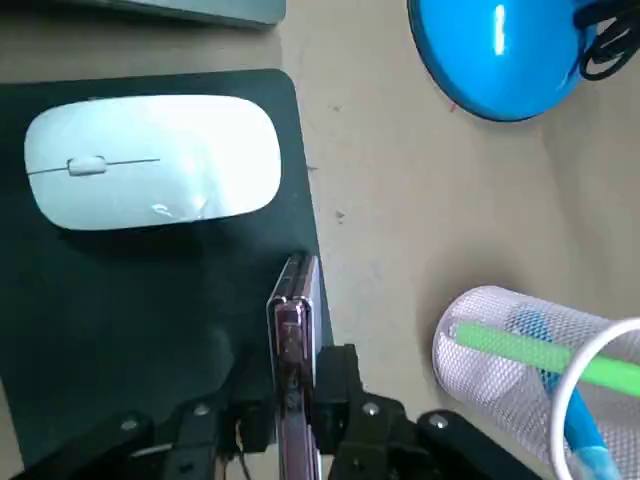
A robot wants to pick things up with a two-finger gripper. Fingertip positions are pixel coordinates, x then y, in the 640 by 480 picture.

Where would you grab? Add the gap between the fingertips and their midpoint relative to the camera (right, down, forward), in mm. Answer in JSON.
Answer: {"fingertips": [[154, 82], [176, 244]], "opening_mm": 79, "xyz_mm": [-78, -39, 190]}

